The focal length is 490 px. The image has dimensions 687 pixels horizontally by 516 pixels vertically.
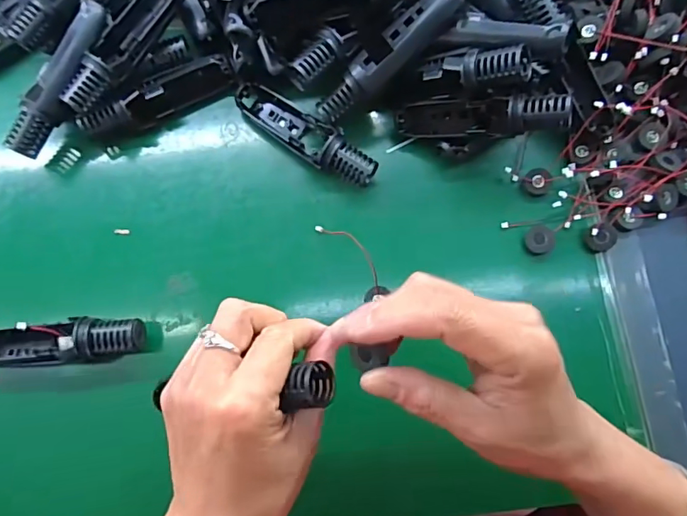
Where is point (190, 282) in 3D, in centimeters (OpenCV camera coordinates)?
(-11.6, 1.8, 37.4)

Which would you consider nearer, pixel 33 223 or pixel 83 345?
pixel 83 345

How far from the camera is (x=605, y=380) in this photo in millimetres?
357

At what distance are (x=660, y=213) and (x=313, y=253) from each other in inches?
10.27

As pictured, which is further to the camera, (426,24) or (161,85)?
(161,85)

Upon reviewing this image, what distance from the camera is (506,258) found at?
1.237ft

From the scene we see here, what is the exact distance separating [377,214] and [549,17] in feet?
0.607

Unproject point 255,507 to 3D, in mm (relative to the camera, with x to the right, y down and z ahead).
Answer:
(-42, 119, 236)

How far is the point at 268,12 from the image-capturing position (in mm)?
342

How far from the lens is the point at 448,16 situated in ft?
1.097

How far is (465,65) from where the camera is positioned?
1.071ft

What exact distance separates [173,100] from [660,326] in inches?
15.94

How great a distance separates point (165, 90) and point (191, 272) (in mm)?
140

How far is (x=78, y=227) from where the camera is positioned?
0.382m

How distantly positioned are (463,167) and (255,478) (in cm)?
27.6

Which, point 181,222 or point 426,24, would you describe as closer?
point 426,24

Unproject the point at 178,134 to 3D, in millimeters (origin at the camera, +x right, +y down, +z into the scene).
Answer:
(-133, -99, 398)

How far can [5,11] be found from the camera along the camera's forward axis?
38.3 cm

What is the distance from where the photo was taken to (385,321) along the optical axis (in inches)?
8.80

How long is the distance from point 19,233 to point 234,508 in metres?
0.281

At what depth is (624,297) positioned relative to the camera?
0.368 m
